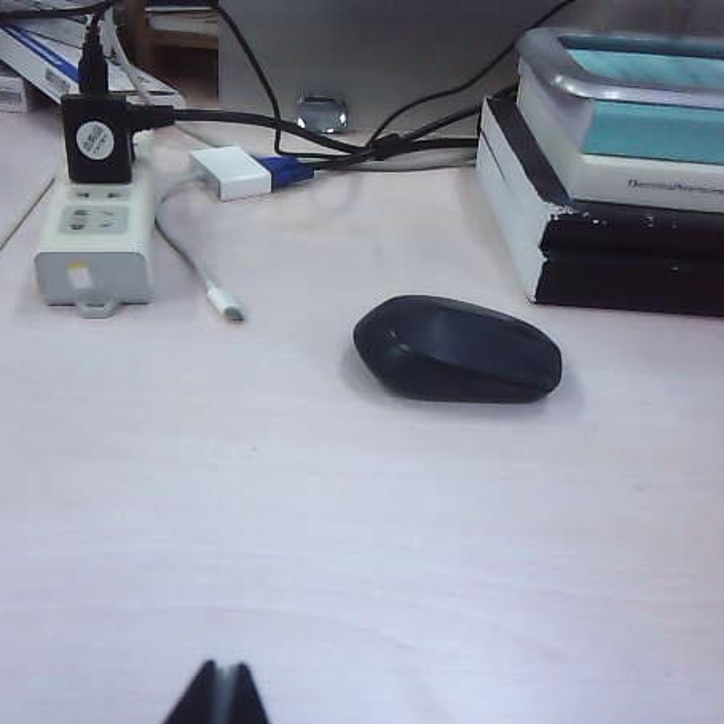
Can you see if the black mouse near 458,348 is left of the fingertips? no
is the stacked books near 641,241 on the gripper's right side yes
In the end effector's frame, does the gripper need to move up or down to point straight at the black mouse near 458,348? down
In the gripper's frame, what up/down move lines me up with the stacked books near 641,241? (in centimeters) 4.6 centimeters down
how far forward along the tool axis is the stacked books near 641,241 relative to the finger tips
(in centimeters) ~32.5 centimeters
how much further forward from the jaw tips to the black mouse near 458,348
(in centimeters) ~22.5 centimeters
